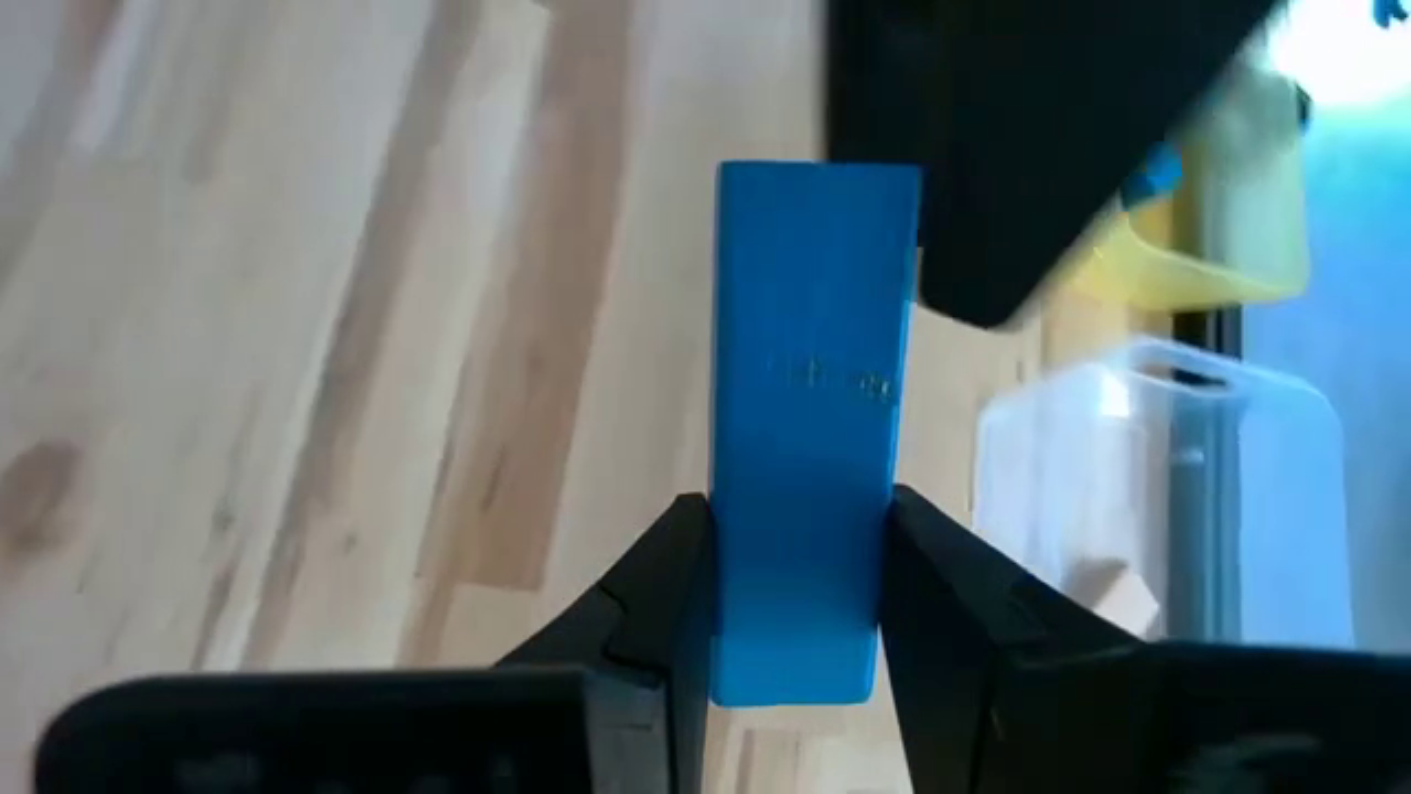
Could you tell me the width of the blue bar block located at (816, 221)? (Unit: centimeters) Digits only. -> 2.3
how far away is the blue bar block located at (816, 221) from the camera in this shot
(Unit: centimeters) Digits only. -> 8.6
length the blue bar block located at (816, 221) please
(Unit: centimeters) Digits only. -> 7.1
